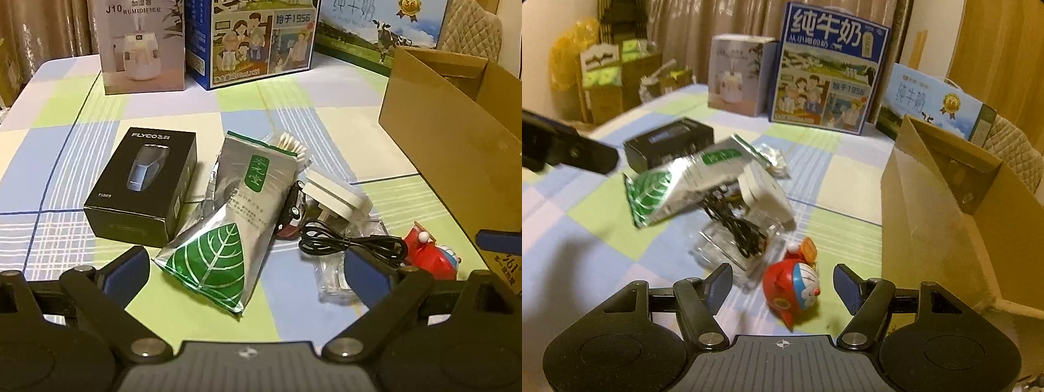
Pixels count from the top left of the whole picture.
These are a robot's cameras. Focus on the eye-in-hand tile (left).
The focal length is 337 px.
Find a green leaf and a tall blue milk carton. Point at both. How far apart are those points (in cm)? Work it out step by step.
Green leaf: at (232, 233), depth ≈ 27.1 cm
Tall blue milk carton: at (256, 0), depth ≈ 47.8 cm
Gap across the image ≈ 31.4 cm
Depth gap = 47.8 − 27.1 = 20.7 cm
Straight-line distance = √(gap across the image² + depth gap²) = √(31.4² + 20.7²) = 37.6 cm
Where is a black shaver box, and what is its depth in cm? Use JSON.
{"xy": [143, 186], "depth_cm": 29.3}
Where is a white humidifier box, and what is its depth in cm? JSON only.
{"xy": [141, 38], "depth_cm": 45.9}
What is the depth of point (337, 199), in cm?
29.4
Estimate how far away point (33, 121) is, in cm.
43.9
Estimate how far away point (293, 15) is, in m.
0.531
